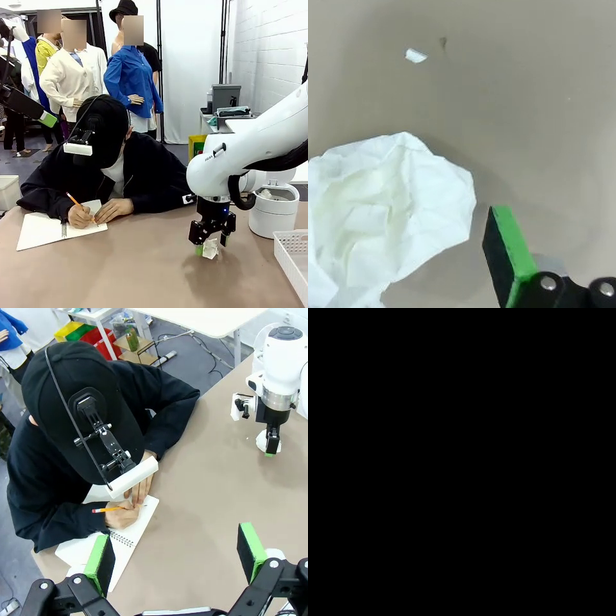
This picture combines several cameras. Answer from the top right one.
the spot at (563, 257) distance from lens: 7.2 inches
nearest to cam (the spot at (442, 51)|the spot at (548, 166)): the spot at (442, 51)
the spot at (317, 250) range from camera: 4.2 inches
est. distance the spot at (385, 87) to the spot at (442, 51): 0.9 inches
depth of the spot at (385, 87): 5.0 inches
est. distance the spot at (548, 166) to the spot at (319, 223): 3.5 inches
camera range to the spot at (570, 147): 5.8 inches
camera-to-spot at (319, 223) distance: 4.3 inches
